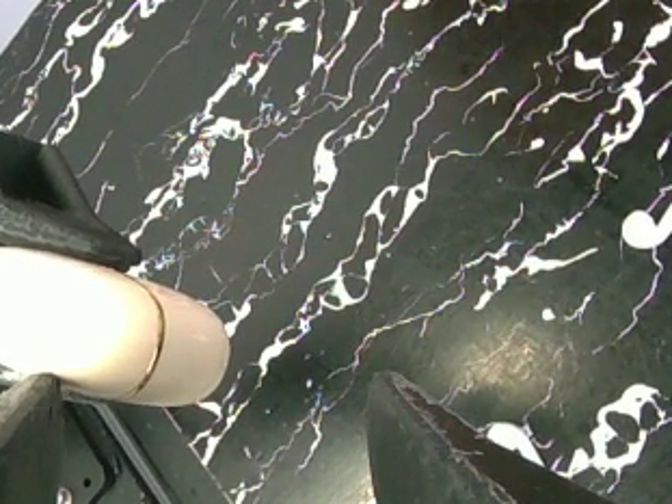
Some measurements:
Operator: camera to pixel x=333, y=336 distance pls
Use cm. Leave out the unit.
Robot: 47.8
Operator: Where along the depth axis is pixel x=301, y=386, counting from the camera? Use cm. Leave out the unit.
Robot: 47.8
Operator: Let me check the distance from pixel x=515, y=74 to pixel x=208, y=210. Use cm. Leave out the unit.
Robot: 20.1
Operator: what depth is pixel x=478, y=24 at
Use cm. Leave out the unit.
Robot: 49.1
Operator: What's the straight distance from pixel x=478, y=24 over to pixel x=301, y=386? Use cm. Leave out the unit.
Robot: 22.5
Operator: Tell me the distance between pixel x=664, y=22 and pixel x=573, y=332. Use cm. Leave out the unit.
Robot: 16.1
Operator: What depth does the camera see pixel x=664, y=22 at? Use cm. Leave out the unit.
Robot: 44.6
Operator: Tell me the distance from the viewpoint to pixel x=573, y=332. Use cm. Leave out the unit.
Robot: 42.3
